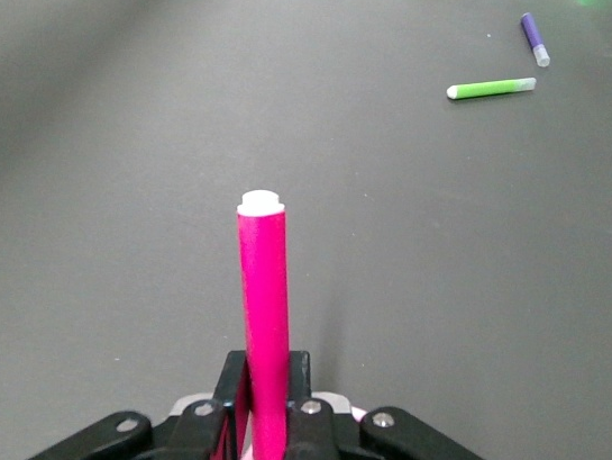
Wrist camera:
Let me check the distance from the point at [331, 453] to the pink marker at [265, 324]. Approximately 5.3cm.
Is it the point at [451, 307] or the pink marker at [265, 324] that's closer to the camera? The pink marker at [265, 324].
how far away is the point at [88, 227] from the camera in this shot Approximately 35.4cm.
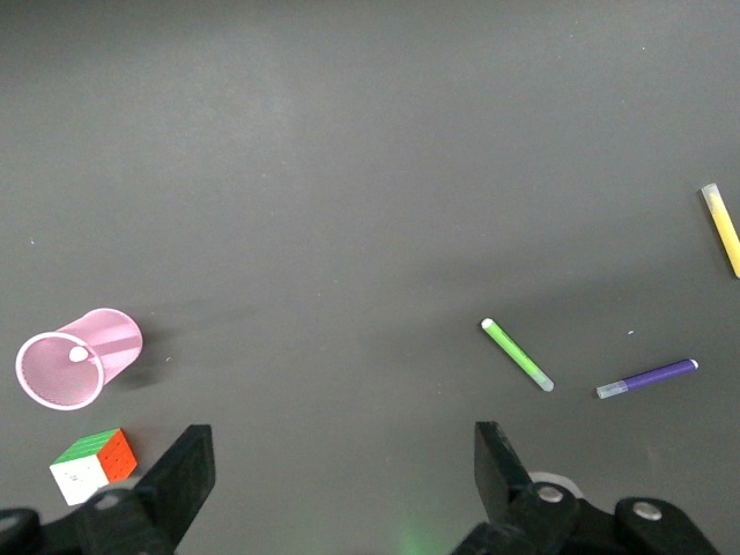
Let me check the distance from the pink cup at [76, 359] to the colour cube at [94, 464]. Approximately 13.3cm.
how far away is the colour cube at [94, 464] from the camera in this shot Approximately 53.8cm.
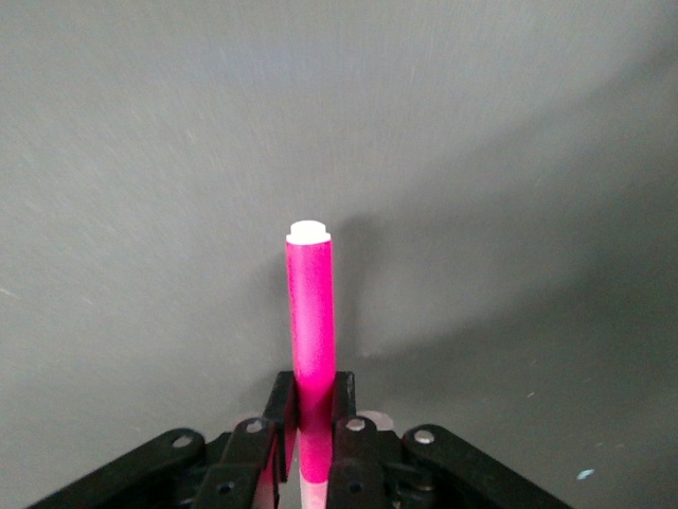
Let me check the distance from the pink marker at [309, 317] to the point at [487, 90]. Approximately 11.6cm.
how far away is the pink marker at [309, 317] from the camera in this shot Approximately 13.5cm.
